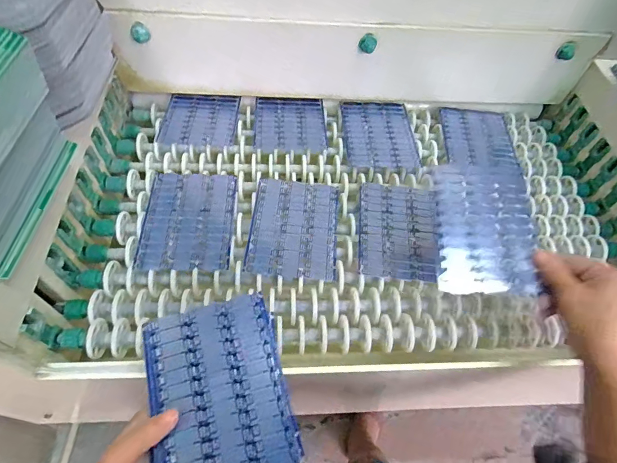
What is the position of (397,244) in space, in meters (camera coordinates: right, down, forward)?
(0.112, 0.016, 0.487)

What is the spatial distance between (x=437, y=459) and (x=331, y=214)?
1.068 m

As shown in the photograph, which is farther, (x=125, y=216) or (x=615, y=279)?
(x=125, y=216)

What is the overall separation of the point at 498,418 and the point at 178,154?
47.05 inches

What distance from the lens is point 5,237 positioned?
12.88 inches

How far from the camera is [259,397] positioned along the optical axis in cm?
32.9

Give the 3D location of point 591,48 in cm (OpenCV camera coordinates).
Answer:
(41.0, -26.4, 56.0)

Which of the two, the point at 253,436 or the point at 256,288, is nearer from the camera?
the point at 253,436

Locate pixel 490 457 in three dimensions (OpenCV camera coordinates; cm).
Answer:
(54.2, 67.1, 115.2)

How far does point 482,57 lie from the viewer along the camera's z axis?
1.968 ft

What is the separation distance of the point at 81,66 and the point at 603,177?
69.4 centimetres

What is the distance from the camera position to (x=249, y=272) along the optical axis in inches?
17.71

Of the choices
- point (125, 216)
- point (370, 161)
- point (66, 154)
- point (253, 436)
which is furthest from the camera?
point (370, 161)

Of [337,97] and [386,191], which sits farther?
[337,97]

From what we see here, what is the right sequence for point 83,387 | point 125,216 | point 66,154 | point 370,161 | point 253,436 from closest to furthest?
point 253,436
point 66,154
point 125,216
point 370,161
point 83,387

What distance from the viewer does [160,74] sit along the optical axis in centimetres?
56.4

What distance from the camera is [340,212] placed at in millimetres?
520

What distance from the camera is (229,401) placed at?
0.326 metres

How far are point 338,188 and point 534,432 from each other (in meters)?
1.167

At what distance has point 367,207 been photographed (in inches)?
20.21

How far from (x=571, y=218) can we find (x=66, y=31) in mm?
657

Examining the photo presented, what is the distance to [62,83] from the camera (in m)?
0.381

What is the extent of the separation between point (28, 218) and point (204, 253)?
6.76 inches
